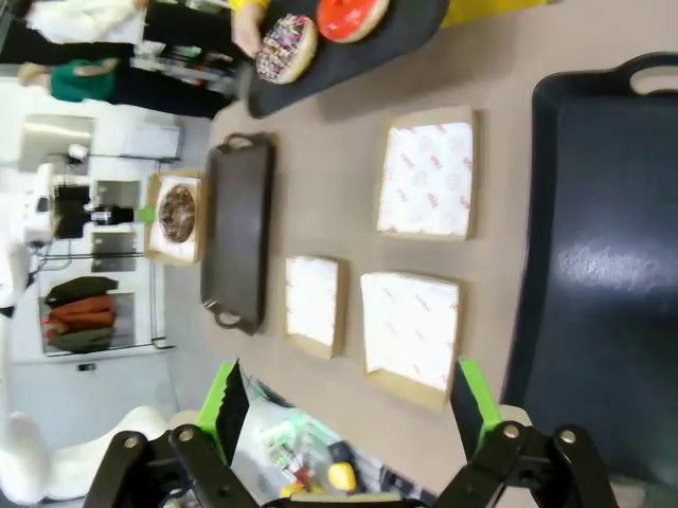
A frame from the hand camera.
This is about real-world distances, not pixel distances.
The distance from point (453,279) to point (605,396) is 21.2 cm.
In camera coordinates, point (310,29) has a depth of 41.8 cm.
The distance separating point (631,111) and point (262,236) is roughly 60.6 cm.
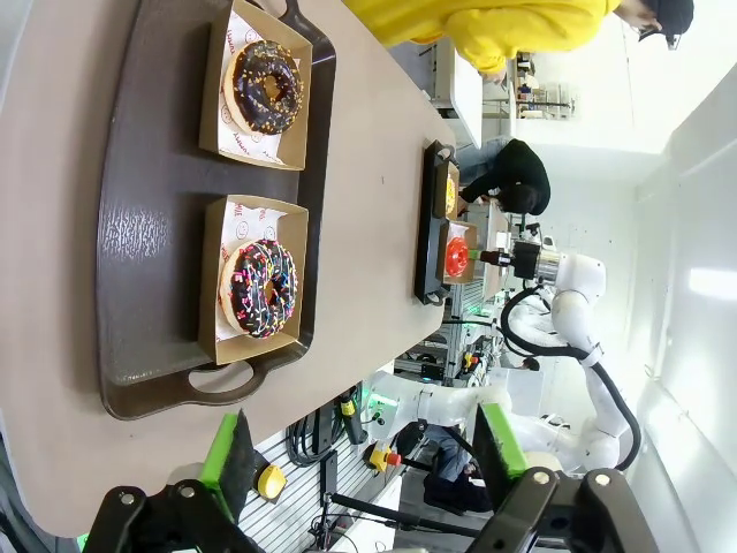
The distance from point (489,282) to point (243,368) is 273.7 cm.
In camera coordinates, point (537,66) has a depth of 433.1 cm.
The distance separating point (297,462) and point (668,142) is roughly 485.9 cm.
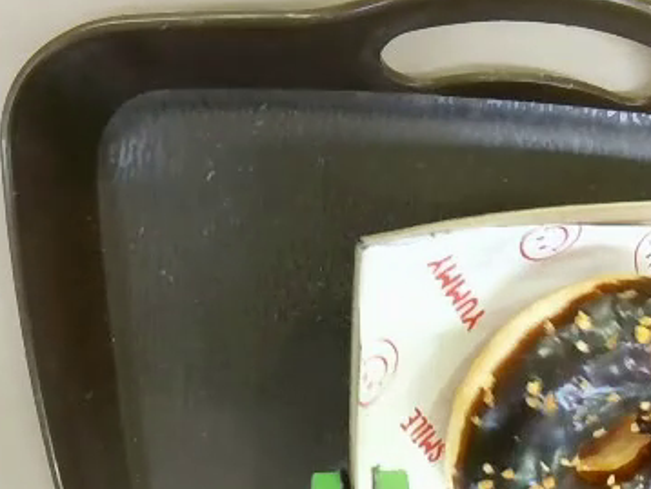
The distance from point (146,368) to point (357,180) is 9.2 cm.
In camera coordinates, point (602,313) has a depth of 15.0 cm.
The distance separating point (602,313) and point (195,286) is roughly 11.9 cm.
